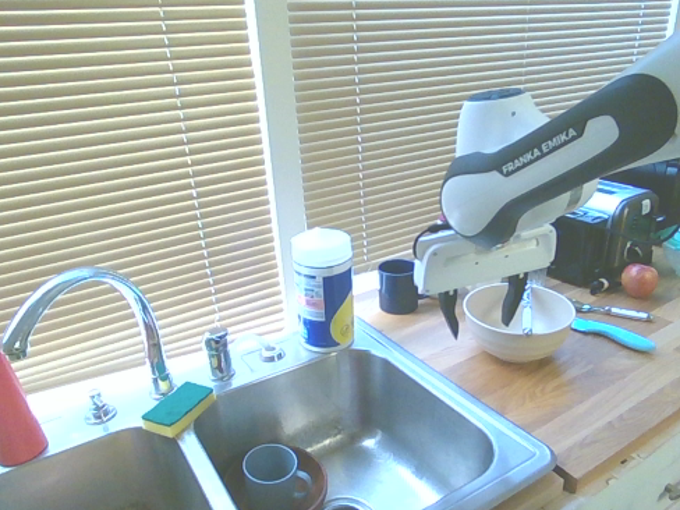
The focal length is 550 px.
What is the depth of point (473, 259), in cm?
74.6
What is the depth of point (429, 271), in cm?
73.8
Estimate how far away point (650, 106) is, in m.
0.407
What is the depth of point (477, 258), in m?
0.747
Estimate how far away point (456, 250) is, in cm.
73.1
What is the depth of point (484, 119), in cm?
63.1
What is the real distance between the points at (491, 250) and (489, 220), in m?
0.205
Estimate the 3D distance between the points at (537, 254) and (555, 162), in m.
0.312
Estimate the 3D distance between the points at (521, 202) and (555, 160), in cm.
5.4
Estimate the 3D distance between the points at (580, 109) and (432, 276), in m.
0.335
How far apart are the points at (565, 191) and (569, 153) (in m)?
0.036
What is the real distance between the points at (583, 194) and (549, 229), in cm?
14.6
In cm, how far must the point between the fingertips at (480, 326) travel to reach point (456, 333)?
4.5
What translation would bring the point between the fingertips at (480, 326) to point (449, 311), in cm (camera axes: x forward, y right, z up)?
-4.4, -5.5, 2.6
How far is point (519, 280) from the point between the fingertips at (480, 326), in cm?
9.4
